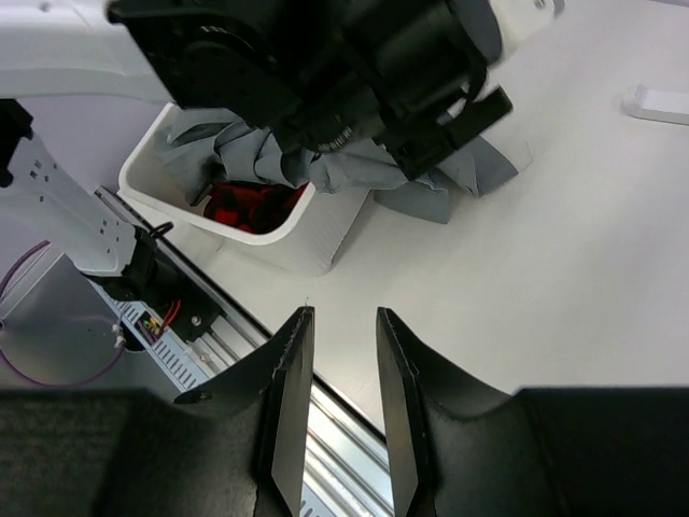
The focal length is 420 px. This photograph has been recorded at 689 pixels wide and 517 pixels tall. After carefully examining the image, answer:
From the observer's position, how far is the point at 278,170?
46.9cm

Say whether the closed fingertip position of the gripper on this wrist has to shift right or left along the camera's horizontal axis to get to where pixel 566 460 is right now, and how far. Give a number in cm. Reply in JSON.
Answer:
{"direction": "right", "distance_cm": 1.8}

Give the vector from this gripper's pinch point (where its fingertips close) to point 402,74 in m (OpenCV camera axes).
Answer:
(0.028, -0.112, 0.058)

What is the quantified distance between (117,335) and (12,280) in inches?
11.60

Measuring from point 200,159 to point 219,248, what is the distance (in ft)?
0.596

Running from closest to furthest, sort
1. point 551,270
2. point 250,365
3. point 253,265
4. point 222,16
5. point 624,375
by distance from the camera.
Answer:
point 250,365 → point 222,16 → point 624,375 → point 551,270 → point 253,265

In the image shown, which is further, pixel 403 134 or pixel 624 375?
pixel 624 375

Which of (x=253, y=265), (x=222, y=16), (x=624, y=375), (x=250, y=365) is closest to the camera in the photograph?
(x=250, y=365)

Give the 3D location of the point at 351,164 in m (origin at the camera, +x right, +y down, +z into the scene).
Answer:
(0.003, -0.099, 0.425)

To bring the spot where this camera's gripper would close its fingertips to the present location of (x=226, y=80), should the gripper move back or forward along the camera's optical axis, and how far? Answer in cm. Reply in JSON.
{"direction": "forward", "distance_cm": 5.4}

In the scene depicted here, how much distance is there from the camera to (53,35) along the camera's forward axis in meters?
0.198

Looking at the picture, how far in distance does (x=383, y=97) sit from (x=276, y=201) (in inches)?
12.32

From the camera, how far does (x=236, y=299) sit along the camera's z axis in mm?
603

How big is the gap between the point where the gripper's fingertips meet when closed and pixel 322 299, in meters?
0.416

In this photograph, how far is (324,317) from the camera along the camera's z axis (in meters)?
0.553

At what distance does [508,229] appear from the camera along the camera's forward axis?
52.5cm

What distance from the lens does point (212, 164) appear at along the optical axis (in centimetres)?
51.5

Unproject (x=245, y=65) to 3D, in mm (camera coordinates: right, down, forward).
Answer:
(-47, -91, 193)

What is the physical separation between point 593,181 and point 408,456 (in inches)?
21.67

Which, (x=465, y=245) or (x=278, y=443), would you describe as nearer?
(x=278, y=443)

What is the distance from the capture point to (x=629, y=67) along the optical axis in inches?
22.25

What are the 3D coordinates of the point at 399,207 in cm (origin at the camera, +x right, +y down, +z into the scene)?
(6.9, -7.5, 56.9)

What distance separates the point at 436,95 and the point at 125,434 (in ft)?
0.723

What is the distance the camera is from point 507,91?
0.608 meters

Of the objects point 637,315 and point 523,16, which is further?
point 637,315

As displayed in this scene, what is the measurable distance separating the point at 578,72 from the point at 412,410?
0.671 m

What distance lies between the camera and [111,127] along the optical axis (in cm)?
75.8
